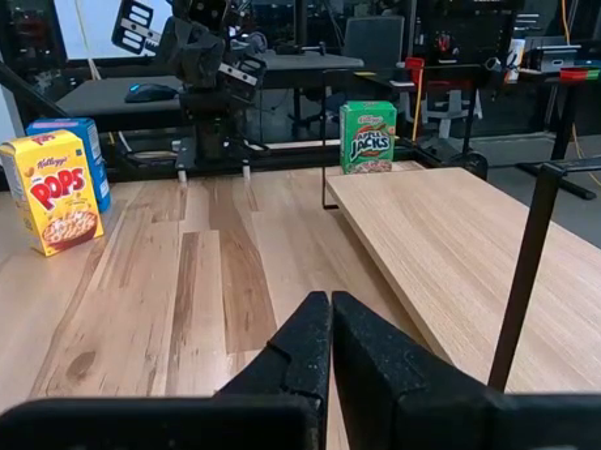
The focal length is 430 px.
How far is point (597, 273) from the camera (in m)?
0.338
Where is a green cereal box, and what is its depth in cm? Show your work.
Position in the image: (367, 116)
Opposite edges: (341, 137), (393, 137)
Apparent size = 393 − 341 = 52 px
True size ≈ 7.7 cm
Distance = focal length × true size / apparent size = 430 × 7.7 / 52 = 63.7 cm
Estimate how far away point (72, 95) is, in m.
1.152
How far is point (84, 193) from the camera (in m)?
0.494
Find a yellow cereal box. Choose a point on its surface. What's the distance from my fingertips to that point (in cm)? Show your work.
Where the fingertips would meet: at (333, 307), depth ≈ 10.9 cm
Yellow cereal box: at (45, 161), depth ≈ 45.0 cm
Ahead = object depth − fingertip depth = 45.0 − 10.9 = 34.1 cm
Right of the fingertips ≈ -27.4 cm
Down from the fingertips ≈ -9.8 cm
Straight-line distance = √(ahead² + right² + down²) = √(34.1² + (-27.4)² + (-9.8)²) = 44.8 cm
